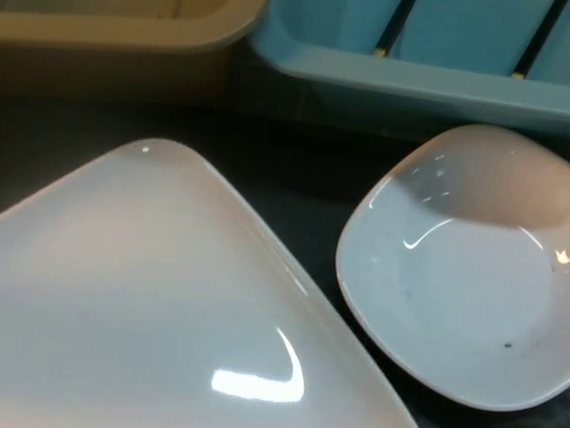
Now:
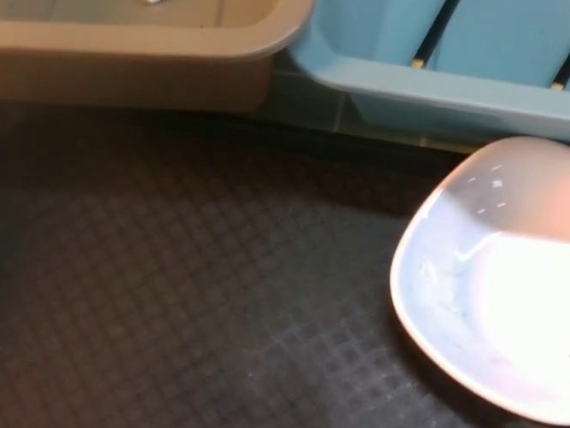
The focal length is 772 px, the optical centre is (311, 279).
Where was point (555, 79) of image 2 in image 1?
[515, 67]
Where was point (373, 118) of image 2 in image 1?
[335, 107]
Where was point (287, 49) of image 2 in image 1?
[246, 39]
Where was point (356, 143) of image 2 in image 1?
[318, 133]
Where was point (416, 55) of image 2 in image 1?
[378, 43]
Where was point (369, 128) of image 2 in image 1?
[332, 118]
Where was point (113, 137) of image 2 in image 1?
[72, 127]
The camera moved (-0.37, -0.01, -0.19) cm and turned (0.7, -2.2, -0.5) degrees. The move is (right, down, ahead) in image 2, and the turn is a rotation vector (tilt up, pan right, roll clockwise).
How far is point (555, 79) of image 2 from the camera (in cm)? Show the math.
Same point in image 1: (515, 67)
Lens distortion: small
Corrected for the turn = (515, 67) rotated by (-0.7, 2.2, 0.5) degrees = (548, 77)
Parallax in x = 548 − 555 = -7 px, too small to triangulate
Depth by eye ≈ 41.1 cm
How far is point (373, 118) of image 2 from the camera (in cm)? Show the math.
Same point in image 1: (335, 107)
Lens distortion: small
Corrected for the turn = (335, 107) rotated by (-0.7, 2.2, 0.5) degrees = (366, 117)
Parallax in x = 366 − 373 = -7 px, too small to triangulate
Depth by eye ≈ 39.6 cm
